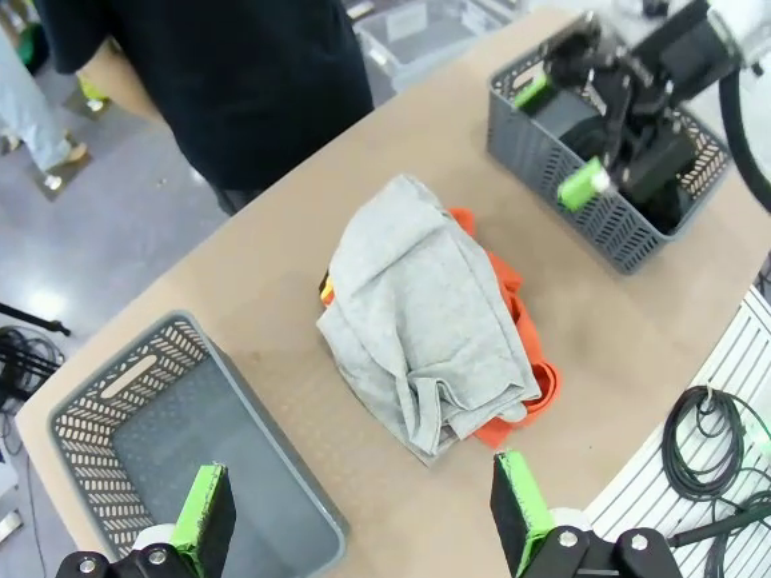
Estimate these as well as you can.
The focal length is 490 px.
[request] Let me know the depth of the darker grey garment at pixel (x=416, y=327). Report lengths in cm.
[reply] 49.6 centimetres.
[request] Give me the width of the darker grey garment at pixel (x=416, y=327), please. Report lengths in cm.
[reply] 19.3 centimetres.
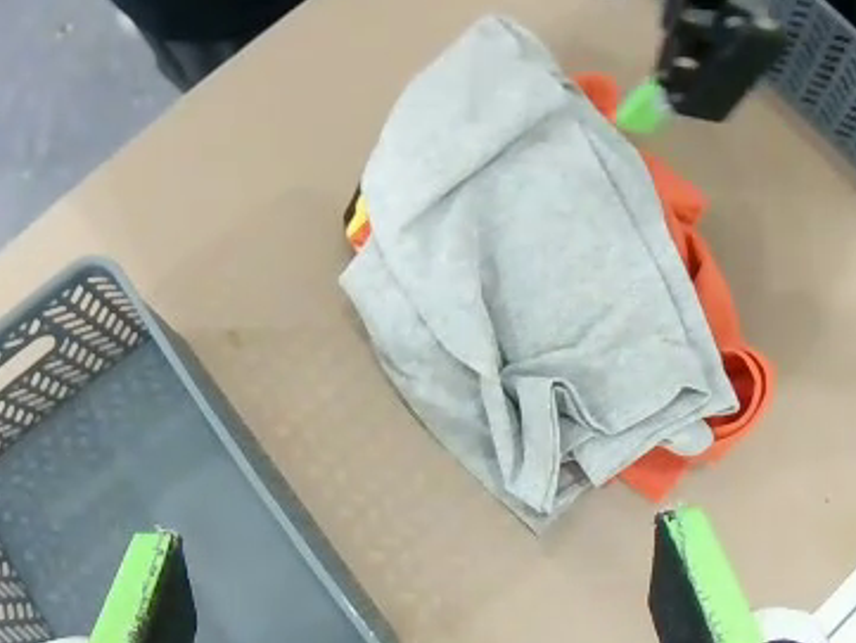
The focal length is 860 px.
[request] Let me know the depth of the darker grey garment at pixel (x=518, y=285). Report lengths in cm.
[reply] 49.7 centimetres.
